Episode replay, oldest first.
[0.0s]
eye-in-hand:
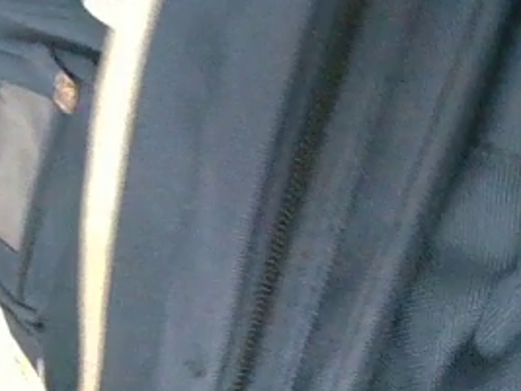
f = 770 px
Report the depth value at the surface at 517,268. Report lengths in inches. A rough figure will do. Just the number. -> 6
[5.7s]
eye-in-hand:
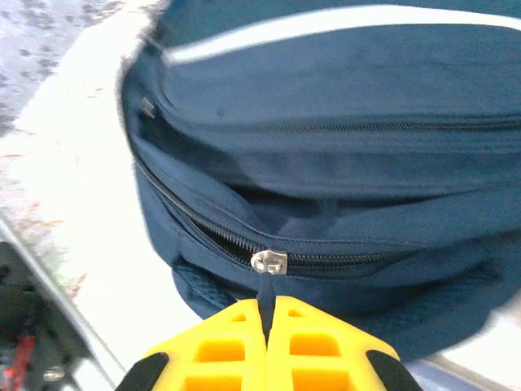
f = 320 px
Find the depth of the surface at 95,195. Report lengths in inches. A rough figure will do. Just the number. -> 15
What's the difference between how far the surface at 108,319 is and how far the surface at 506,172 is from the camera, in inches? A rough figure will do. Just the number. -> 7
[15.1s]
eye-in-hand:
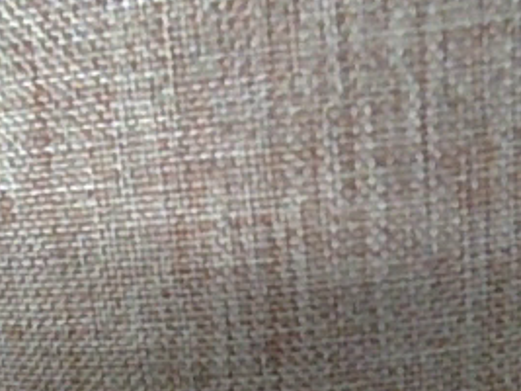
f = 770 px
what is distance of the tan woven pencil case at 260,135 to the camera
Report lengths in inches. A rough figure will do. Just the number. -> 2
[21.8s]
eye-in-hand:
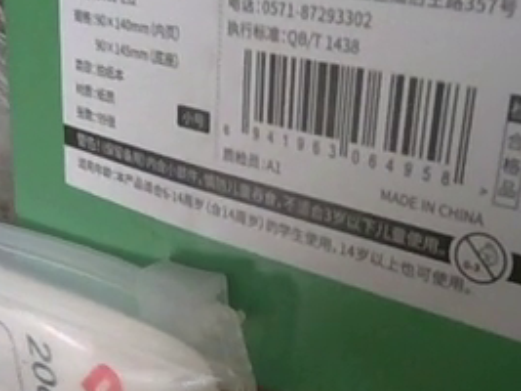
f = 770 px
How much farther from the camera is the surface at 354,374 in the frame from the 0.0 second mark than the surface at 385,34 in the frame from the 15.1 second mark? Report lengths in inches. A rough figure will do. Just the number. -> 4
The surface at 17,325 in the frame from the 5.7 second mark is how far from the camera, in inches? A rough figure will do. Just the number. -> 13
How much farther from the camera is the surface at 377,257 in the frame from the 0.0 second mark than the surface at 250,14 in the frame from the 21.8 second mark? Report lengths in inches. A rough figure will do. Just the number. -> 3
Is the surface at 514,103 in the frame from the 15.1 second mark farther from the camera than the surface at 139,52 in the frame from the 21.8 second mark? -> no
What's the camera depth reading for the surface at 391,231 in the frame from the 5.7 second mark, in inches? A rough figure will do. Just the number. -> 6
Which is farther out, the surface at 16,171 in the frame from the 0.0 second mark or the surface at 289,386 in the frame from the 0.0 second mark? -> surface at 16,171 in the frame from the 0.0 second mark
